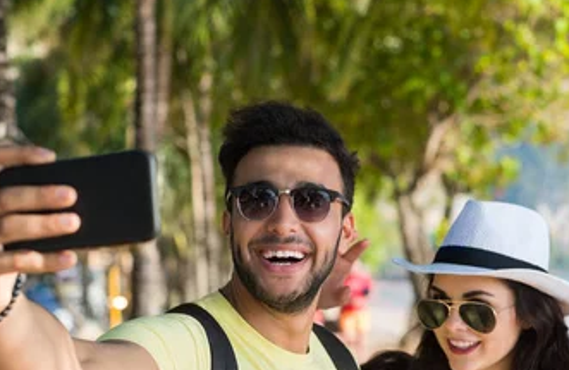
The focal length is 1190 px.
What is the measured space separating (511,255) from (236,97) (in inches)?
953

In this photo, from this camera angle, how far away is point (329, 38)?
66.3ft

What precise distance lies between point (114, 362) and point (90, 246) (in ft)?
1.81

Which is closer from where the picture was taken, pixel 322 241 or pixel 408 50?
pixel 322 241

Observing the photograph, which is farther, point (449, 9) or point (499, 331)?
point (449, 9)

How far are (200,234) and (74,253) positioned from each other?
22.0 metres

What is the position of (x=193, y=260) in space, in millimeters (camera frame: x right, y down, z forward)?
(-2073, 1726, 27199)

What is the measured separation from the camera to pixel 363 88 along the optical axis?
812 inches

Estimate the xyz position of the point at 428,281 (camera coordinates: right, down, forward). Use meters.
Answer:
(0.39, 0.26, 3.15)

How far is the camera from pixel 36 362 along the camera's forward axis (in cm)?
189

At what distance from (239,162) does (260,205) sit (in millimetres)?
165

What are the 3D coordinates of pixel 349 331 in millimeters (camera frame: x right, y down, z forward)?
(891, 1995, 16153)

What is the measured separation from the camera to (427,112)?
2086cm

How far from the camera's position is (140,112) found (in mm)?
12553

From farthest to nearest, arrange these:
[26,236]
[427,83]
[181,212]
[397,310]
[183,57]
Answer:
[397,310], [181,212], [183,57], [427,83], [26,236]

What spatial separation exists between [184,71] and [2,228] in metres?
21.7

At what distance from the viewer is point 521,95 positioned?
19.6 meters

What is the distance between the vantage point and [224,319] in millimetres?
2609

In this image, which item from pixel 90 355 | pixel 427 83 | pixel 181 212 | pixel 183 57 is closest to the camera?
pixel 90 355

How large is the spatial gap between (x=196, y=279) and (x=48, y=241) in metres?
25.0

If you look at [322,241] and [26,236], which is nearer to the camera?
[26,236]

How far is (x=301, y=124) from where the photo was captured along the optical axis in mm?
2750

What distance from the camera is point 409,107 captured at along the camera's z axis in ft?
69.0
